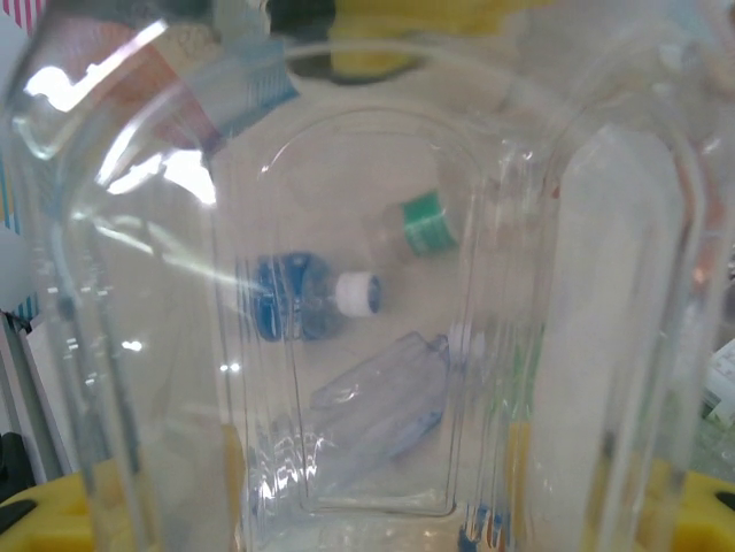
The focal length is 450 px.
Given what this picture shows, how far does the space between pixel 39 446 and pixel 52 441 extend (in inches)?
0.50

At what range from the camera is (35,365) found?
473 mm

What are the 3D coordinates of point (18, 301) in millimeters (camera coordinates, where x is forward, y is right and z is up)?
(568, -437, -31)

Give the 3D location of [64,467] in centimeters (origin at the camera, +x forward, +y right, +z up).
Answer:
(38.2, -25.4, -16.2)

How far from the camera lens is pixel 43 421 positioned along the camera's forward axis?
419 millimetres

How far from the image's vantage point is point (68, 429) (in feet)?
1.325

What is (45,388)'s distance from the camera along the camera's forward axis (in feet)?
1.464

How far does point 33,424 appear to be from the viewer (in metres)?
0.422

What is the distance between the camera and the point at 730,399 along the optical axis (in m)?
0.181

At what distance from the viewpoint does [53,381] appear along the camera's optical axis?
44.7 cm

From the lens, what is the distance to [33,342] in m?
0.493

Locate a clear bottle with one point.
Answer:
[368,286]
